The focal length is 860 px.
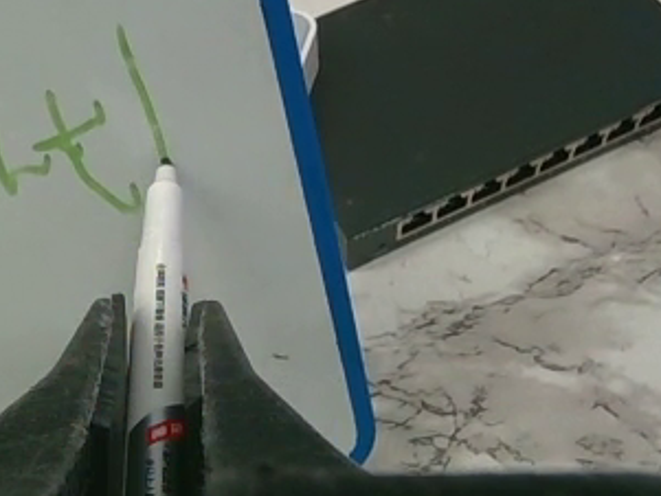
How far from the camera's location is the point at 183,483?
103 millimetres

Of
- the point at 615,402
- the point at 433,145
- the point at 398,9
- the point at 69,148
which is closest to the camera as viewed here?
the point at 69,148

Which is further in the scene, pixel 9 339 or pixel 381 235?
pixel 381 235

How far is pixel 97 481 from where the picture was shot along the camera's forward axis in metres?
0.09

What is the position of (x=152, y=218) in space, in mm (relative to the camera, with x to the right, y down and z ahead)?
(-35, -6, 167)

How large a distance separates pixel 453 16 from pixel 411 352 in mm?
139

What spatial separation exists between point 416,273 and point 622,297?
2.78 inches

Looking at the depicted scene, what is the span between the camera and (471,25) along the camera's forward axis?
0.35 m

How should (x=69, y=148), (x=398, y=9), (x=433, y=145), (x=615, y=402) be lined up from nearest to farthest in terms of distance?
(x=69, y=148), (x=615, y=402), (x=433, y=145), (x=398, y=9)

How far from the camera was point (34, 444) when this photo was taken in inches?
3.34

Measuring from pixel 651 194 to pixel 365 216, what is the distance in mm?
110

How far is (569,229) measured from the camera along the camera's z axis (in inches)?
13.01

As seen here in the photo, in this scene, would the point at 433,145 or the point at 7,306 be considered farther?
the point at 433,145

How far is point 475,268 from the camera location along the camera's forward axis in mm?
323

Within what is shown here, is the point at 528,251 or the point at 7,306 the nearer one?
the point at 7,306

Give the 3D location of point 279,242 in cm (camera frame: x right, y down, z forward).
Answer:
(-1.2, -0.1, 19.5)

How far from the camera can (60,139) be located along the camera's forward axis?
0.17 meters

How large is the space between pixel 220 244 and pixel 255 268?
0.035ft

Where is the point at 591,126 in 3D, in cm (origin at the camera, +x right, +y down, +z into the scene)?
(9.3, -4.5, 32.7)

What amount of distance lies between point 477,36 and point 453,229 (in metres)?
0.08

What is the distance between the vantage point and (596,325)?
0.31m

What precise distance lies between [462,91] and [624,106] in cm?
5.8

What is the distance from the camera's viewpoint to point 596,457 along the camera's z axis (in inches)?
11.38
